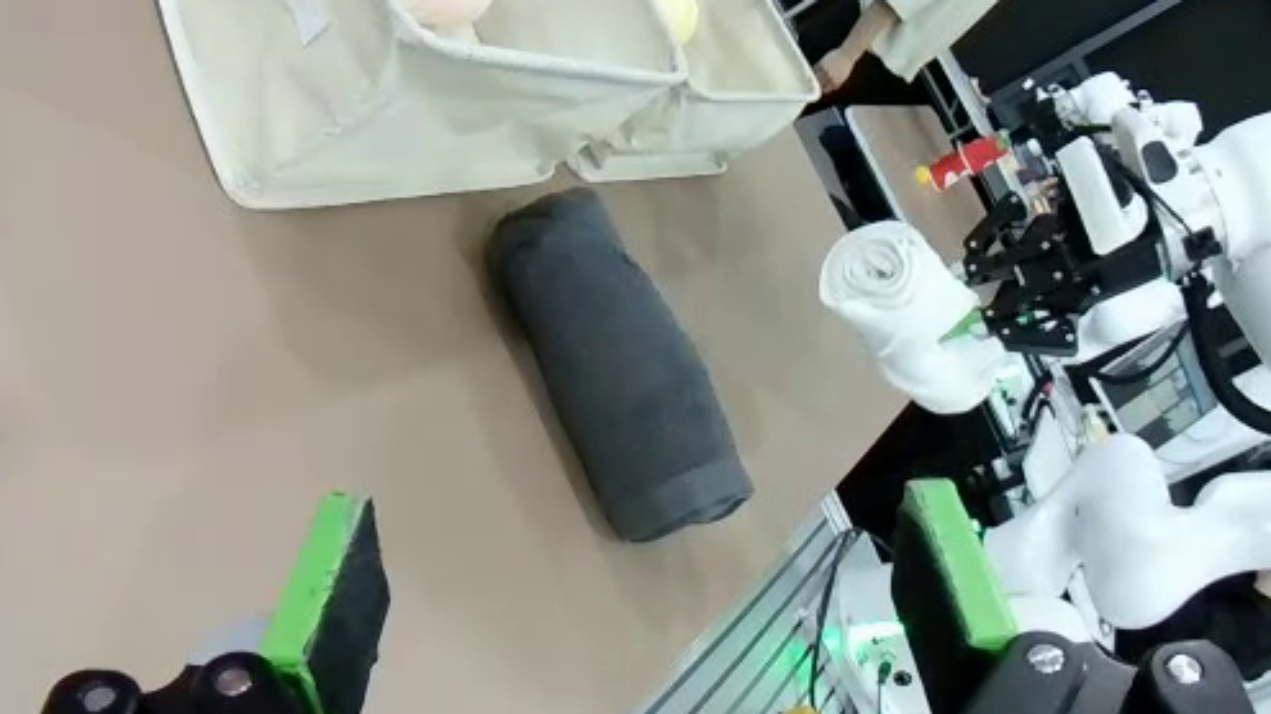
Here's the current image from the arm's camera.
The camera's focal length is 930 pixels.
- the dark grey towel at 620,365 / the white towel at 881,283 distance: 21.5 cm
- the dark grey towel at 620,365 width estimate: 8.3 cm
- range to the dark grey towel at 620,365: 50.8 cm
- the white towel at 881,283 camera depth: 62.0 cm
